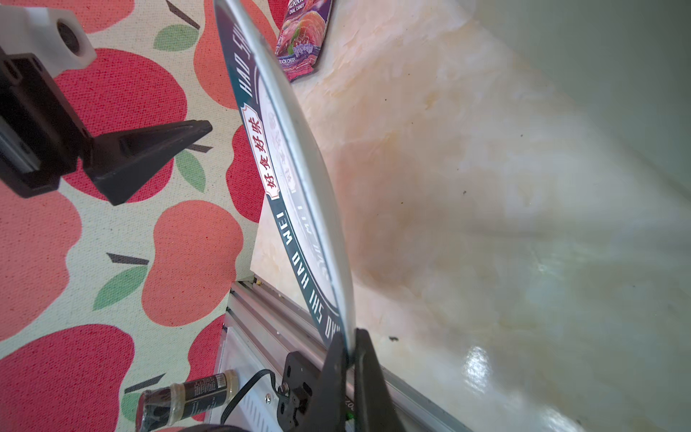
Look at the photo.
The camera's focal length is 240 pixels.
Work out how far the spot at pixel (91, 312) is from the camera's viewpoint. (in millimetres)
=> Approximately 314 millimetres.
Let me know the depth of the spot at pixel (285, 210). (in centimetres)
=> I'd say 16.9 centimetres.
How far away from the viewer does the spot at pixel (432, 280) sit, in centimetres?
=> 16.9 centimetres.
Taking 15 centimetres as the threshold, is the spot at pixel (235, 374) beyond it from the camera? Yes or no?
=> Yes.
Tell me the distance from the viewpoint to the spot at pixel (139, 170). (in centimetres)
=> The spot at pixel (139, 170) sits about 15.6 centimetres away.
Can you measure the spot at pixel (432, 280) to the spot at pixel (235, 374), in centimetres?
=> The distance is about 34.4 centimetres.
